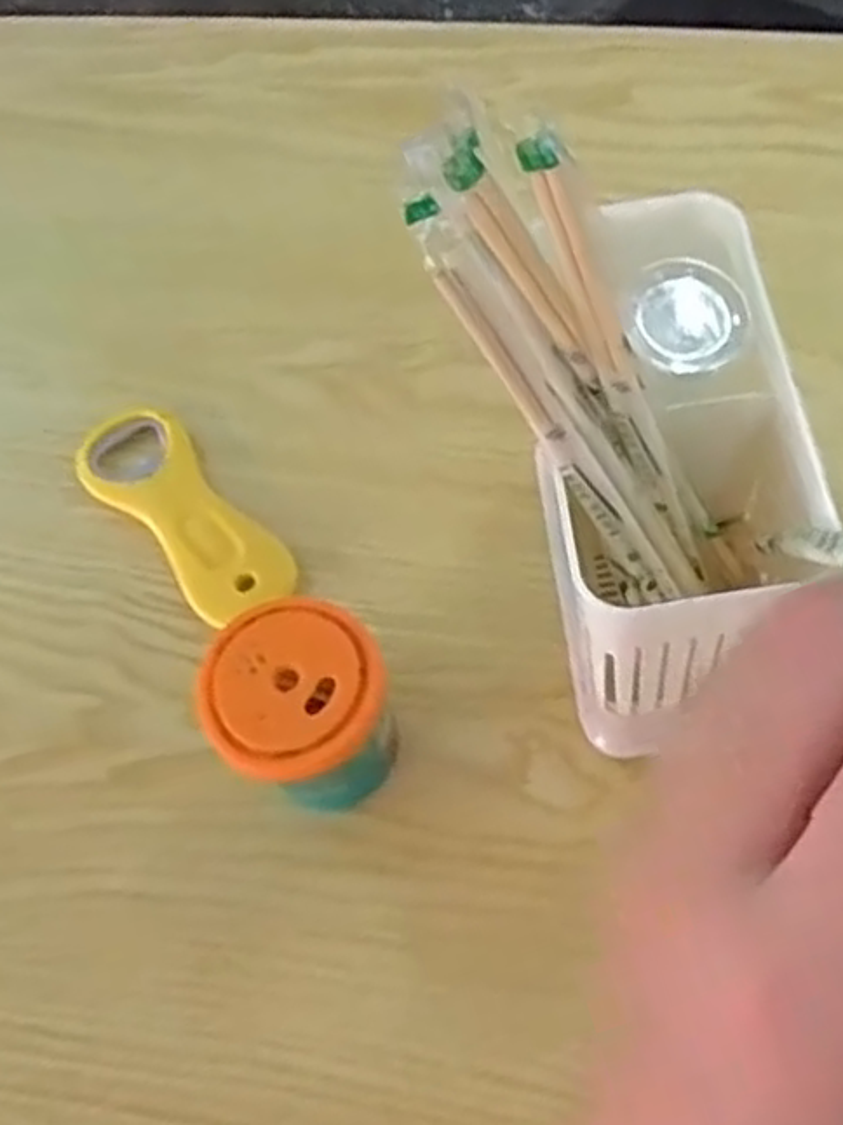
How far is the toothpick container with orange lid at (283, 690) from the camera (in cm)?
39.9
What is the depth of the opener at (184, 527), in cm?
47.7
